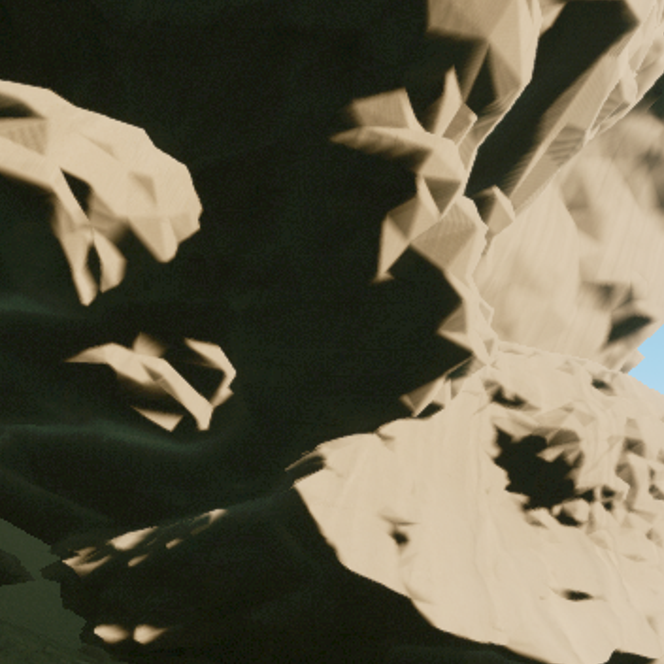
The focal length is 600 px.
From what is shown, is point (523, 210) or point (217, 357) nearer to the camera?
point (217, 357)

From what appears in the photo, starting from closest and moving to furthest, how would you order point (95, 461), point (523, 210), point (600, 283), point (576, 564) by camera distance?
point (576, 564)
point (95, 461)
point (523, 210)
point (600, 283)

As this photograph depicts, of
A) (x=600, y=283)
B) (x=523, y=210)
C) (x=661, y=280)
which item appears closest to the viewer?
(x=523, y=210)

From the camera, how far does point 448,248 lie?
46.2 feet

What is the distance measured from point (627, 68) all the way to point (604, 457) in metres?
11.5

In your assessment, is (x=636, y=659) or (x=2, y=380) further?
(x=2, y=380)

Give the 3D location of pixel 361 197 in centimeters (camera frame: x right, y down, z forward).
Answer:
(62, -285, 1298)

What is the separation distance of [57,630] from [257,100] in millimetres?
51402

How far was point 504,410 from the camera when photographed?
1770cm

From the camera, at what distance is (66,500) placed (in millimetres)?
16332

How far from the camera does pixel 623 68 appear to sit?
58.3 ft

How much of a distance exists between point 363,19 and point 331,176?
3.19 m

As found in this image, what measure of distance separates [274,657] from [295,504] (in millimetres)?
2762

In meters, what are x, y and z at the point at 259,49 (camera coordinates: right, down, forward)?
(-1.48, -5.72, 12.51)

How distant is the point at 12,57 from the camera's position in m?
11.9

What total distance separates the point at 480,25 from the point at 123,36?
7.64 metres

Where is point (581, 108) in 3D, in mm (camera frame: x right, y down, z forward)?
(7221, -6427, 17701)

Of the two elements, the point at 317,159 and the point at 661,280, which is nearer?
the point at 317,159

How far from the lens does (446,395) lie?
1553 centimetres

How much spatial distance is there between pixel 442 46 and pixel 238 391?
28.5 ft

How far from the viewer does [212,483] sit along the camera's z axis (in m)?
16.4

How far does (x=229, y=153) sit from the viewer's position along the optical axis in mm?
13246

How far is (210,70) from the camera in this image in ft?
42.0
